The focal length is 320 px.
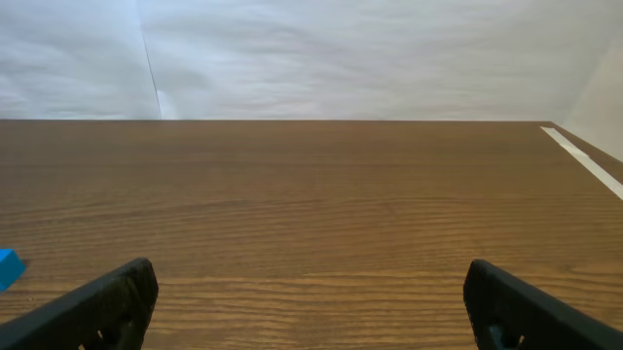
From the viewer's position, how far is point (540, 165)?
51.0cm

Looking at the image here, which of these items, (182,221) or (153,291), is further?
(182,221)

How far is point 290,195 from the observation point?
423 mm

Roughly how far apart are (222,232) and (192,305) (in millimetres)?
94

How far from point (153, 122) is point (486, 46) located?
2.058 feet

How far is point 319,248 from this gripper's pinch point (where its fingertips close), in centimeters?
25.1

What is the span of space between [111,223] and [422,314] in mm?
350

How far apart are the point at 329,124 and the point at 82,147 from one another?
1.389ft

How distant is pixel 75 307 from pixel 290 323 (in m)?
0.226

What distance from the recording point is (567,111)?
2.148 feet

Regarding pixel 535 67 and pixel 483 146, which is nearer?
pixel 483 146

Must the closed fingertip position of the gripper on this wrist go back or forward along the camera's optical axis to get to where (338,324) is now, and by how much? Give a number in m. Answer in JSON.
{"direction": "forward", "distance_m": 0.174}

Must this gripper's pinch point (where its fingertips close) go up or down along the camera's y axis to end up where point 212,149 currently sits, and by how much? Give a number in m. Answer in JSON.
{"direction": "up", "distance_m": 0.078}

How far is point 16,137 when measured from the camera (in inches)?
21.14

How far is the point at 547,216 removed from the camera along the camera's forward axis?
0.402 m

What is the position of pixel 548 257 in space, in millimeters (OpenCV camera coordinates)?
(260, 86, 345)

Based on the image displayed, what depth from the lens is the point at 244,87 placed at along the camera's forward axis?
0.588 meters

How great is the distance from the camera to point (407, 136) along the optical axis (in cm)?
58.4

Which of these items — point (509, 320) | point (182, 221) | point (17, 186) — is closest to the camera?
point (509, 320)

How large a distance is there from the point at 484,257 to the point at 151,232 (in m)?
0.368

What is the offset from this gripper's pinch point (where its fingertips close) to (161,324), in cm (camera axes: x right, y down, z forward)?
(-12.6, 9.3, 16.8)

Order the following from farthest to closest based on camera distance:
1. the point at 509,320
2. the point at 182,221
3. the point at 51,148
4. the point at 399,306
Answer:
the point at 51,148
the point at 182,221
the point at 399,306
the point at 509,320

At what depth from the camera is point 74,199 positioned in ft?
1.320

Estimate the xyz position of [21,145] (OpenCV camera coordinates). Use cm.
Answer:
(-46.9, -5.4, 51.5)

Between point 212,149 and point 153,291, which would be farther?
point 212,149

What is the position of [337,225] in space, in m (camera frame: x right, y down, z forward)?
(0.032, 0.055, 0.378)

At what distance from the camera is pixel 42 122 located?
0.587 m
